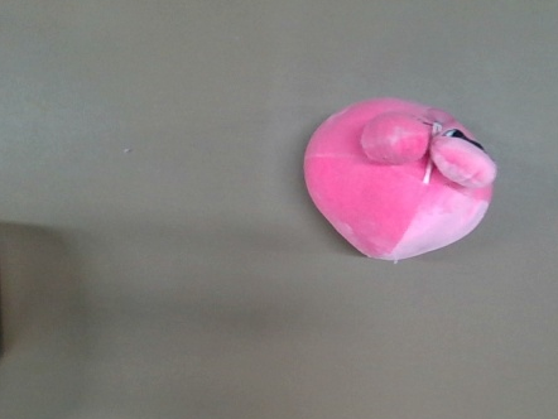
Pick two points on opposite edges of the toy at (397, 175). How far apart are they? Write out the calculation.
Real size ≈ 16.6 cm
Endpoints: (336, 114), (460, 238)
Size in the image = √((460 - 336)² + (238 - 114)²) = 175 px
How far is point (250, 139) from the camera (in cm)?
54.8
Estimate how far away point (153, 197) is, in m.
0.565
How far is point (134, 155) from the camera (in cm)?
55.6
